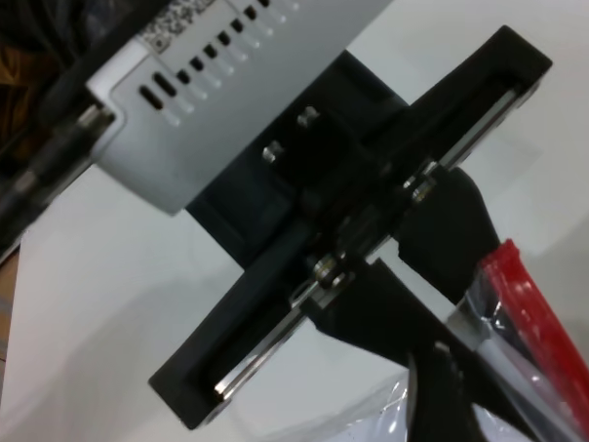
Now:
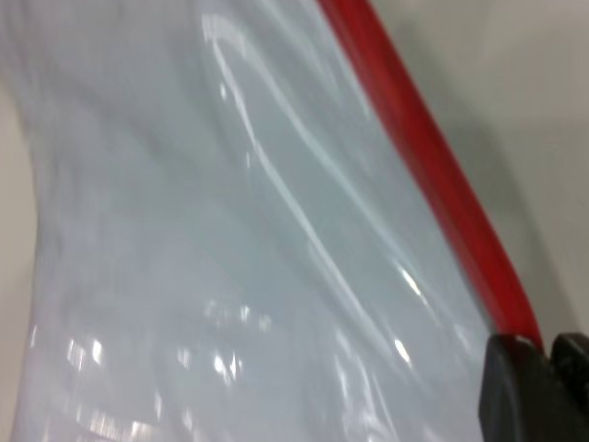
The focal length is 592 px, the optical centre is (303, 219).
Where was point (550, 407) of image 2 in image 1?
on the gripper
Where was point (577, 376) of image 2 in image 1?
on the gripper
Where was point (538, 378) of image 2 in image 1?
on the gripper
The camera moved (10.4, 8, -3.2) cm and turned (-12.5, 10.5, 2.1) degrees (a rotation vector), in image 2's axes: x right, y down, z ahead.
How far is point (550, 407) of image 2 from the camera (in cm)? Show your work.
Match in image 1: it moves with the camera, so can't triangulate
Estimated depth ≈ 9.5 cm
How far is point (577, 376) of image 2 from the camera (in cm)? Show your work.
Match in image 1: it moves with the camera, so can't triangulate
Estimated depth ≈ 10.6 cm
